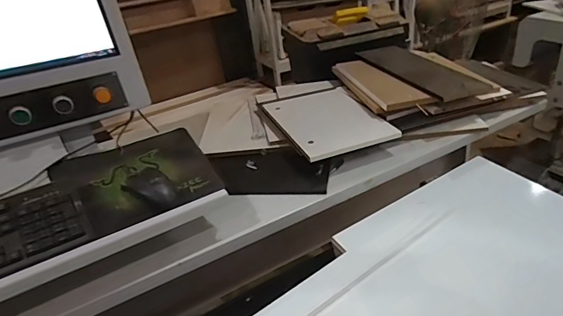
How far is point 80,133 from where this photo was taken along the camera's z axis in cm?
83.3

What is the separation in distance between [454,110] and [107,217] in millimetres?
824

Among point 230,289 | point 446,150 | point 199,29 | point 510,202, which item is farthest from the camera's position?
point 199,29

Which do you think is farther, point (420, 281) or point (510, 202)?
point (510, 202)

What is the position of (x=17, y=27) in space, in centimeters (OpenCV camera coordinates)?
(-40.7, -20.2, 71.9)

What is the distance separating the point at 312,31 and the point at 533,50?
1.490 meters

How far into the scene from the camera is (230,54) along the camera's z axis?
7.788ft

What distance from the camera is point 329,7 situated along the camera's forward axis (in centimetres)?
233.3

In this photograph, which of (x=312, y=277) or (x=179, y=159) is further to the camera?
(x=179, y=159)

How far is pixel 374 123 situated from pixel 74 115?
630mm

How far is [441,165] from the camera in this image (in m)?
1.454

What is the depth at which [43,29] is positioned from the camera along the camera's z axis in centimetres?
73.5

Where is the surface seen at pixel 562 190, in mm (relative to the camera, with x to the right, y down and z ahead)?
(1748, 198, 2201)

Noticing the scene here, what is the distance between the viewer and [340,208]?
4.380 feet

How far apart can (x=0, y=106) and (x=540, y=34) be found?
7.234 ft

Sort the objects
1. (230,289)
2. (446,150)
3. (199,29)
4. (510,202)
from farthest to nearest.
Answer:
1. (199,29)
2. (230,289)
3. (446,150)
4. (510,202)

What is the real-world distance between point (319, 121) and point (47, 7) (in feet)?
1.881

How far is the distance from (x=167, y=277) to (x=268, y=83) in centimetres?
185.5

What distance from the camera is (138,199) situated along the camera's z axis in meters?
0.722

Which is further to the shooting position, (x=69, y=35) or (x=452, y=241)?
(x=69, y=35)

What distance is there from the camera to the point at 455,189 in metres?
0.801

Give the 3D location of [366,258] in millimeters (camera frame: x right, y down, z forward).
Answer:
(164, 190, 719)

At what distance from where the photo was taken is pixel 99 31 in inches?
30.14
